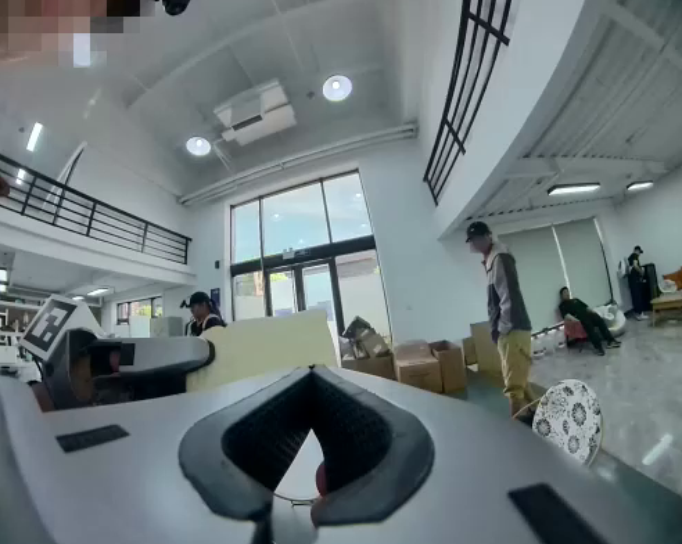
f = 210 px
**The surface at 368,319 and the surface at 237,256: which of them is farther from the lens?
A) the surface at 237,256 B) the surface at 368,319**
A

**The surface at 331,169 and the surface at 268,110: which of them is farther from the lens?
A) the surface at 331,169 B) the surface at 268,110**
A

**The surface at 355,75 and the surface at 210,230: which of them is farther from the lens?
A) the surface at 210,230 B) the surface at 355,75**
A

